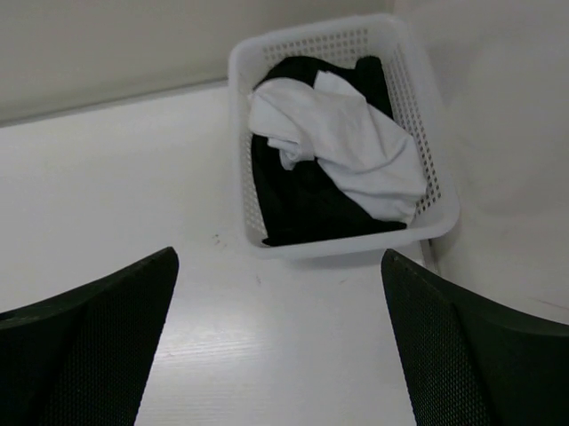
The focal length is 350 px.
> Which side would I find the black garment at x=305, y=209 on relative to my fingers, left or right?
Right
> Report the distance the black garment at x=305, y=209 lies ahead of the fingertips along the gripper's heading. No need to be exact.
About 0.23 metres
